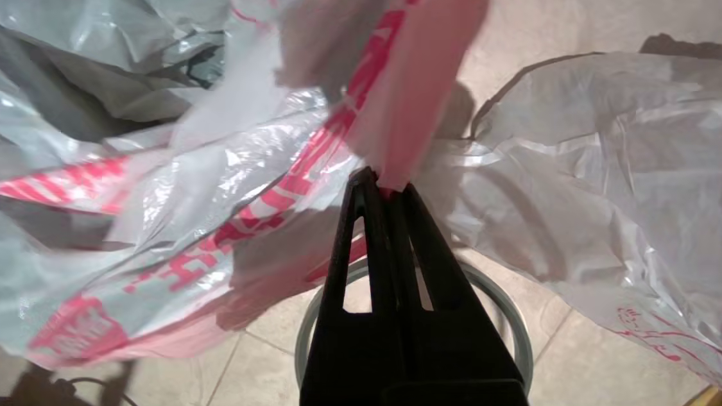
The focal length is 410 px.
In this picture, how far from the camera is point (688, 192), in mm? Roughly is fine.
241
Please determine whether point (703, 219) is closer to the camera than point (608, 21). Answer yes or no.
yes
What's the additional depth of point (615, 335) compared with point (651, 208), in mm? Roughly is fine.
201
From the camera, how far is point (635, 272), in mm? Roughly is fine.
243
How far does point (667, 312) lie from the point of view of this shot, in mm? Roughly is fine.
237
